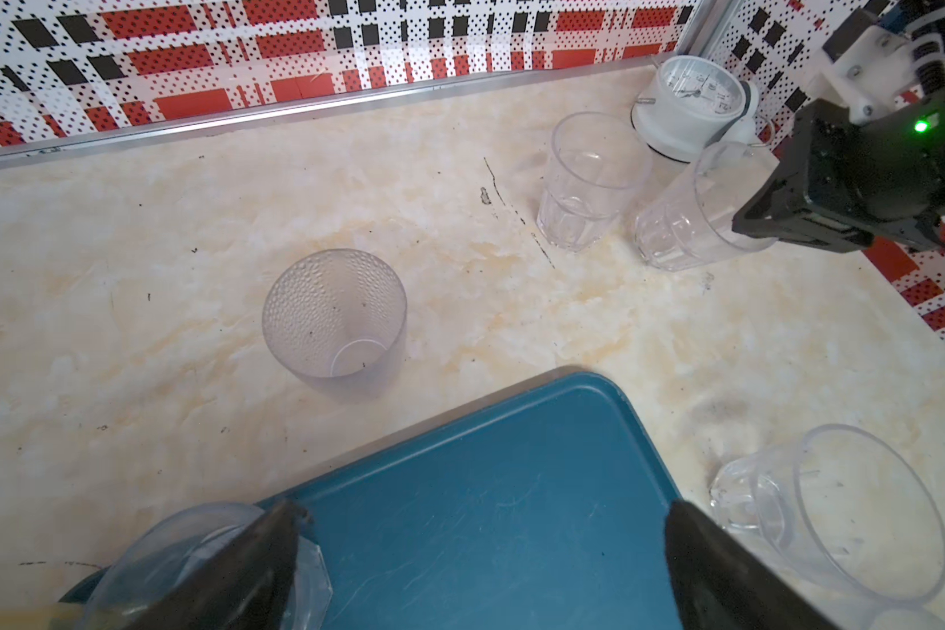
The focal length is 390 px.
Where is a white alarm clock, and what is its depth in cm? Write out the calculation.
Pixel: (696, 103)
Opposite edges: (648, 85), (745, 142)
Apparent size = sqrt((745 - 648)**2 + (142 - 85)**2) = 113 px
True size ~ 12.1 cm
Depth = focal length * true size / apparent size = 390 * 12.1 / 113 = 41.8 cm
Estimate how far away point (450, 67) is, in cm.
50.2
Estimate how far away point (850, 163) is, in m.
0.23
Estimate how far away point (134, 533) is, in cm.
24.0
